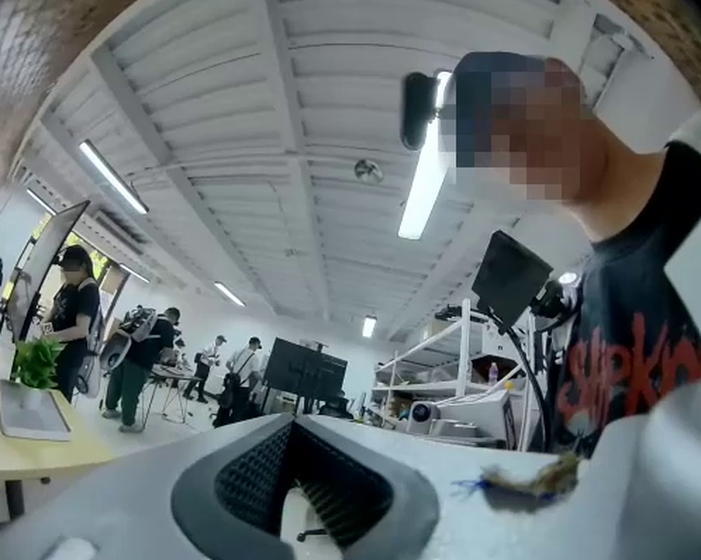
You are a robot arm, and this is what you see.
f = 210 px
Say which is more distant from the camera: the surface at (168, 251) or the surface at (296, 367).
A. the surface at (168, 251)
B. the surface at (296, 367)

A

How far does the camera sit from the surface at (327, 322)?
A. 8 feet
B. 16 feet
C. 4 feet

B

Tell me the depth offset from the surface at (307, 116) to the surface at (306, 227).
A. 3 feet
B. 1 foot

A

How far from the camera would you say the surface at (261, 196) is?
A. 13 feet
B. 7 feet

B

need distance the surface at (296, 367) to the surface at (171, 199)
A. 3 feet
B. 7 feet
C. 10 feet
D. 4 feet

C

